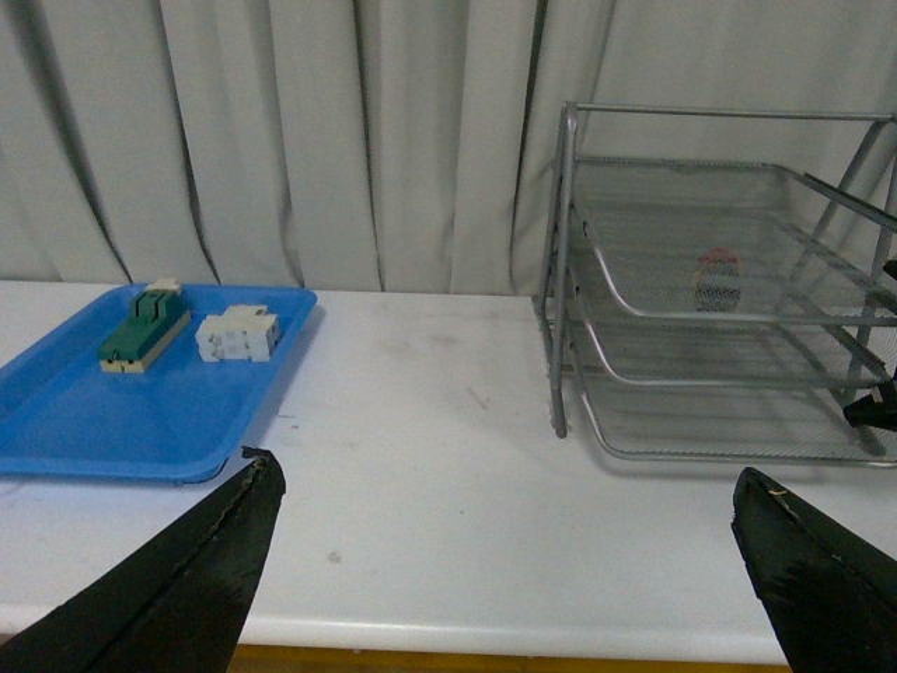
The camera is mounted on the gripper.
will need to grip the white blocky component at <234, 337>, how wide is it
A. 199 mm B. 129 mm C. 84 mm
C

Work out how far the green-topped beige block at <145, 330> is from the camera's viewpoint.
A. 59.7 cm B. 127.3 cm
A

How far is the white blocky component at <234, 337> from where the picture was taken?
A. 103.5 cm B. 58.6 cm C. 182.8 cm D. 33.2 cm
B

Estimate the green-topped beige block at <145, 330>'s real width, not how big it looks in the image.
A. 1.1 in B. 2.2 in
B

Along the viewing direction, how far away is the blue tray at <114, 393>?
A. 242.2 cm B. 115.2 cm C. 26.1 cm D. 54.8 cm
D

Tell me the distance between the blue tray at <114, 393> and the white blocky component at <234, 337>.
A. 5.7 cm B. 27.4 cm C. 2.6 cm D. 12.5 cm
D

